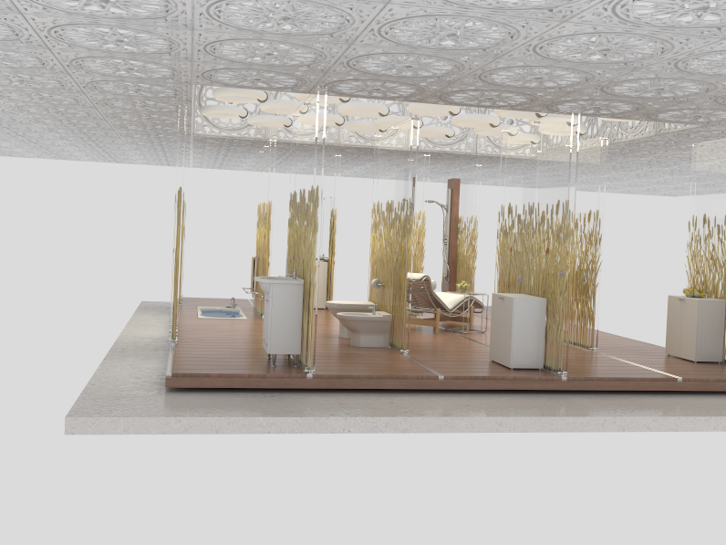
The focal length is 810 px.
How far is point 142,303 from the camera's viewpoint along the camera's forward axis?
15012 mm

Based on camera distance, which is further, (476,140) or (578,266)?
(476,140)

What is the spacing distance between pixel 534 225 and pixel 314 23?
12.3 ft

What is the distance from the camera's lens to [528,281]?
8695 mm

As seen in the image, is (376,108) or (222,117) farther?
(222,117)

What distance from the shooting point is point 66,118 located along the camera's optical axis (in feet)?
38.5

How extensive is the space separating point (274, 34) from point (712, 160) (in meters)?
6.01

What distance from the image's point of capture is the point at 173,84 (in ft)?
28.0

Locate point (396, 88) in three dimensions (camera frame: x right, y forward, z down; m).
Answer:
(0.34, 8.19, -1.88)

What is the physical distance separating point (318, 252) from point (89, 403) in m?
2.32

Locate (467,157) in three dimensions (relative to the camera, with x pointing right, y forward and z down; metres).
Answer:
(1.91, 14.76, -2.10)

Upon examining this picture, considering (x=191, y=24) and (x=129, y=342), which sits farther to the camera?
(x=129, y=342)

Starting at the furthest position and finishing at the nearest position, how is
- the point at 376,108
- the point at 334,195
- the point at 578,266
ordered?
the point at 334,195, the point at 376,108, the point at 578,266

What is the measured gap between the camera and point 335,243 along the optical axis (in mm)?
13585

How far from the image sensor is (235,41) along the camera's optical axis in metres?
6.45

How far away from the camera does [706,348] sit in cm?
933

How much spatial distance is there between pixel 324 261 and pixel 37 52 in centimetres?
730

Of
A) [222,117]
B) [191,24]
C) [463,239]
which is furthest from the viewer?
[463,239]

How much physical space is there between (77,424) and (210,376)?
1.40m

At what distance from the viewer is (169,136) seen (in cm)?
1359

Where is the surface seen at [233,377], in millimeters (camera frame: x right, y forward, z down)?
(-1157, 7220, 933)

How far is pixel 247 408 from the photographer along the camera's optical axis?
661cm

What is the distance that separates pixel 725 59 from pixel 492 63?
1.83 meters
